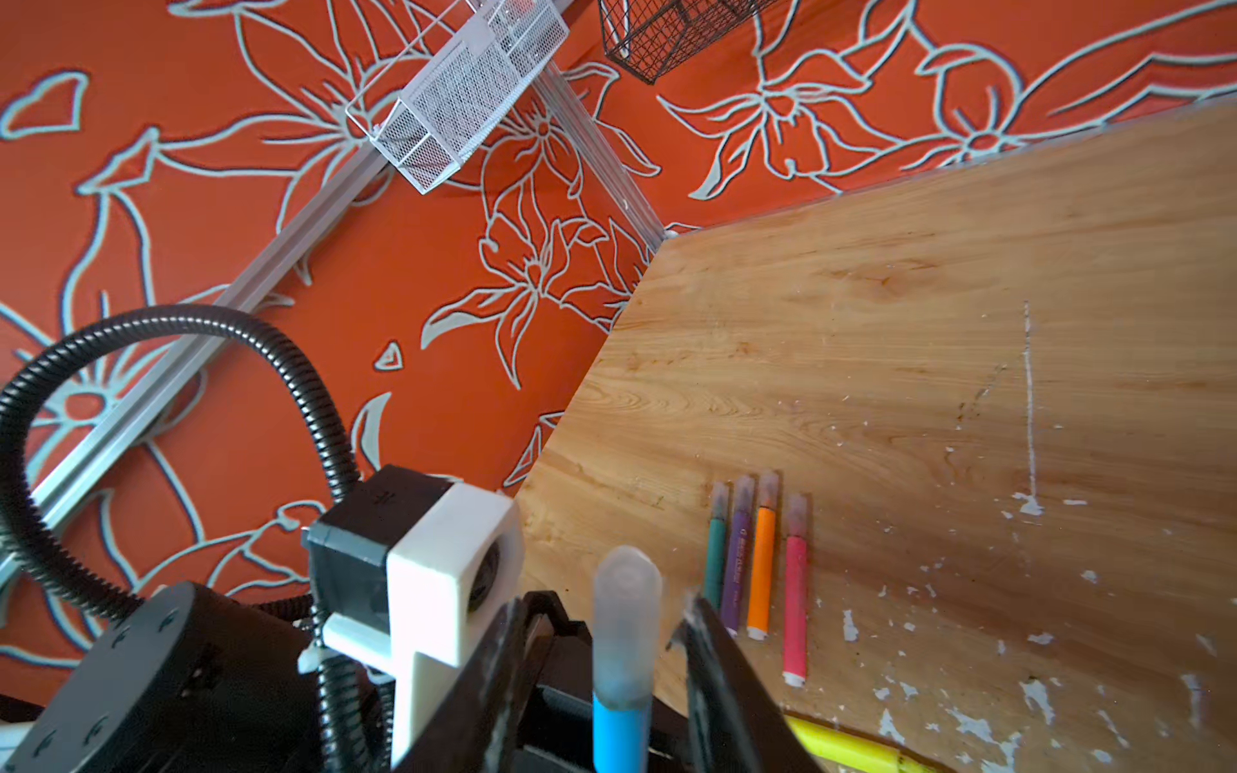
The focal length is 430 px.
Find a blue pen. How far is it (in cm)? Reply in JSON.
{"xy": [616, 667], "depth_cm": 10.3}
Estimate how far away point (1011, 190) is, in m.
0.43
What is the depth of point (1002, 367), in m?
0.34
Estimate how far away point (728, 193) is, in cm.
71.9
